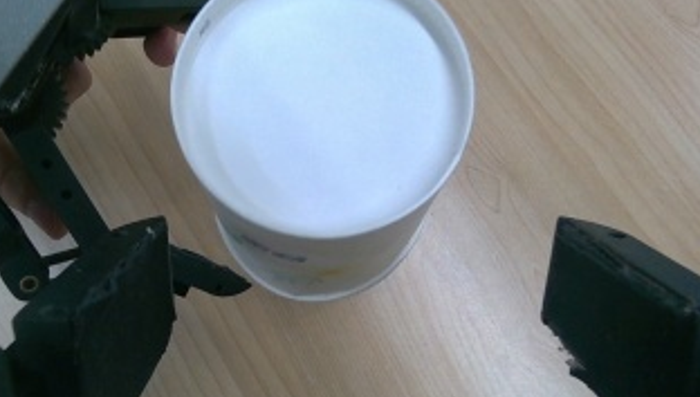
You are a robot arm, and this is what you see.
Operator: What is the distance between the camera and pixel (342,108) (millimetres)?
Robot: approx. 107 millimetres
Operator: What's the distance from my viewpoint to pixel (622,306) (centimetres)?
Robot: approx. 7.7 centimetres
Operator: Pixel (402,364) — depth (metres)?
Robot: approx. 0.261 metres
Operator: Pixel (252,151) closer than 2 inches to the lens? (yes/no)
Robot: no
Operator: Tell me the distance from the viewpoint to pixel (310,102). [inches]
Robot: approx. 4.2 inches
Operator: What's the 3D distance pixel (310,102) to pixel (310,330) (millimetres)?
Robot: approx. 182 millimetres
